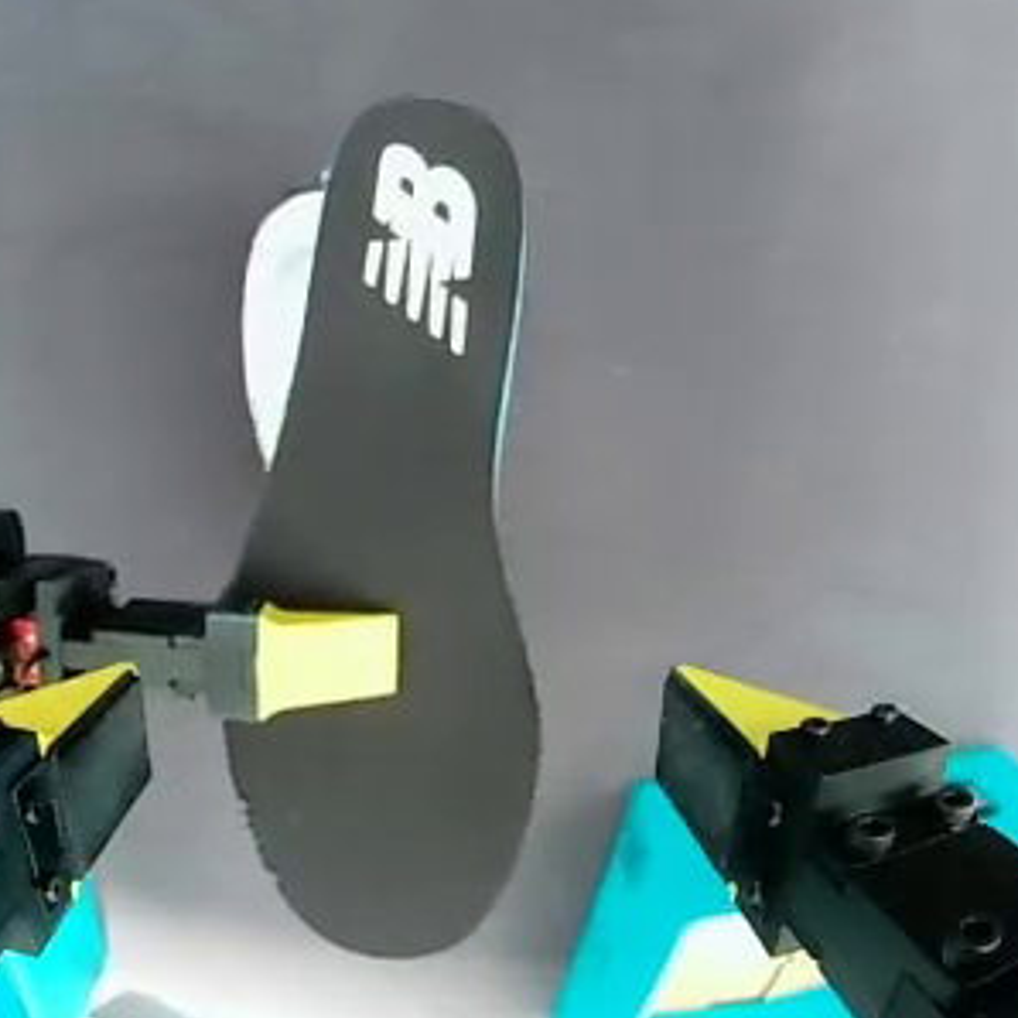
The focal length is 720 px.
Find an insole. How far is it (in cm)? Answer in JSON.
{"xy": [397, 456], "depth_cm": 17.7}
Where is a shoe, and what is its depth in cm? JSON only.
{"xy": [285, 295], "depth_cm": 31.7}
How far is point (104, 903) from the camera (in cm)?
46.8
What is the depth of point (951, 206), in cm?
38.0
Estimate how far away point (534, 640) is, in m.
0.423
